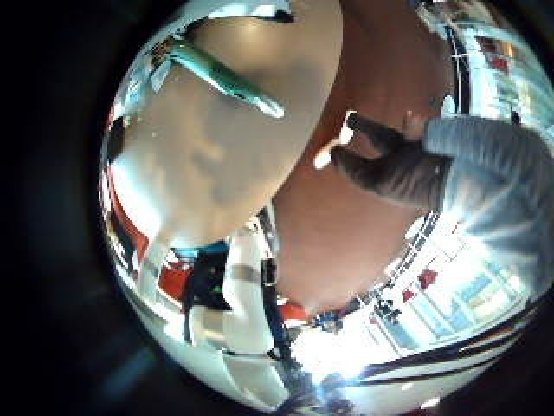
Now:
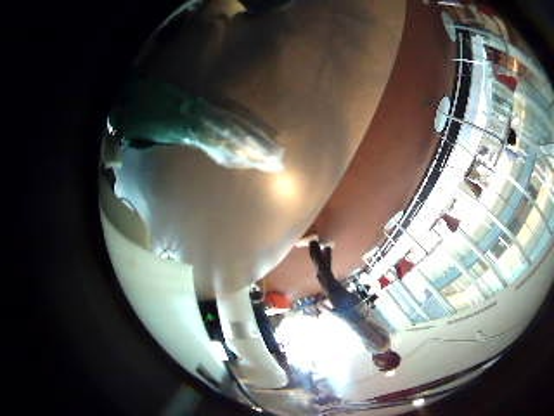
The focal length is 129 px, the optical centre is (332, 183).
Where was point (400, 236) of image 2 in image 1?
[423, 245]
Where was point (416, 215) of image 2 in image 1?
[437, 221]
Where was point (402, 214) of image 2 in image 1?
[423, 220]
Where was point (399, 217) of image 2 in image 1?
[420, 224]
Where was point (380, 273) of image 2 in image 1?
[403, 286]
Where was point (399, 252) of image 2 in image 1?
[422, 261]
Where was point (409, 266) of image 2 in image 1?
[433, 275]
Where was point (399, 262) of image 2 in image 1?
[422, 272]
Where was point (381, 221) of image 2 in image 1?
[402, 230]
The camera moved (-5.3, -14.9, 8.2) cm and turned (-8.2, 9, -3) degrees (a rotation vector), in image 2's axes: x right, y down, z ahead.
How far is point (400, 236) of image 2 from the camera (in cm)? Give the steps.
Same point in image 1: (423, 245)
Lens distortion: too large to triangulate
Depth ≈ 280.5 cm
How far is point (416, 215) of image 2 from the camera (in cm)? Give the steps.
Same point in image 1: (437, 221)
Lens distortion: too large to triangulate
Depth ≈ 243.4 cm
